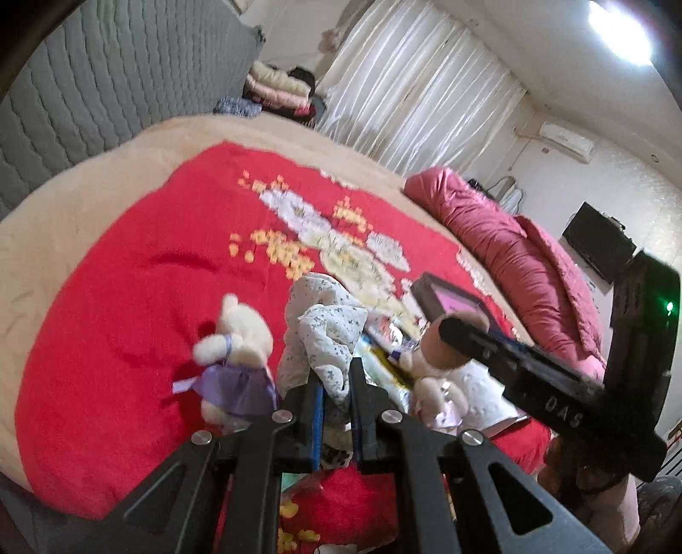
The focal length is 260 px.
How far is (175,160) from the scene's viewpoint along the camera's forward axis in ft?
1.274

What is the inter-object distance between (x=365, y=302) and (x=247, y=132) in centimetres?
80.7

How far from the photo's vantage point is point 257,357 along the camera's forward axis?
0.586 feet

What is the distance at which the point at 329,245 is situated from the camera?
0.436 m

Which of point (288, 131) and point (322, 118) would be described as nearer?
point (288, 131)

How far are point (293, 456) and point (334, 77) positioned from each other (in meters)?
2.898

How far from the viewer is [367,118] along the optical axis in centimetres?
233.1

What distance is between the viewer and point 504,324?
609 mm

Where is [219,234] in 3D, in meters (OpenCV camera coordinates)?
(-0.147, -0.078, 0.293)

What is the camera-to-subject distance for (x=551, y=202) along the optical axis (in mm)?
2092

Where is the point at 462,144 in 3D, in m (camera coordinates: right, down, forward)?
(1.547, -1.922, 2.592)

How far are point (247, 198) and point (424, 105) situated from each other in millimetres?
2919

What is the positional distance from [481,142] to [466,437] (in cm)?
370.2

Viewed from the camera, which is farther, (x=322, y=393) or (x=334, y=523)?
(x=334, y=523)

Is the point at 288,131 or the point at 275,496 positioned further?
the point at 288,131

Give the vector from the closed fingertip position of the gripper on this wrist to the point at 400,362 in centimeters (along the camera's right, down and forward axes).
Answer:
(5.7, 2.4, 10.1)

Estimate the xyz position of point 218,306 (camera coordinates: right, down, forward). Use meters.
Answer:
(-0.112, 0.008, 0.227)

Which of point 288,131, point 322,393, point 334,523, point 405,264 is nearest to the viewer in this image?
point 322,393

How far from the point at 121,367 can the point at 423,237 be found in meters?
0.774

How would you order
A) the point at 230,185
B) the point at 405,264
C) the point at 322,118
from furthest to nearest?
the point at 322,118, the point at 405,264, the point at 230,185

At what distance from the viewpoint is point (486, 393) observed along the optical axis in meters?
0.219

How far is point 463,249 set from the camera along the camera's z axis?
1.048 m

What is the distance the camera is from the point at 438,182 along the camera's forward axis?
44.29 inches

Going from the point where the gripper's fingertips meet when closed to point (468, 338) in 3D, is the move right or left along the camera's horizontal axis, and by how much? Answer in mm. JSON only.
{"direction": "right", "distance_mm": 79}

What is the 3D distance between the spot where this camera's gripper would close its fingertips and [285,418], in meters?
0.055

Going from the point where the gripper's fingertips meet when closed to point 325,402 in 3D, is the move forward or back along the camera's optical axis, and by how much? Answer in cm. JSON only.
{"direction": "back", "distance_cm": 3.2}

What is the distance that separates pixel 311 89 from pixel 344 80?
0.406 meters
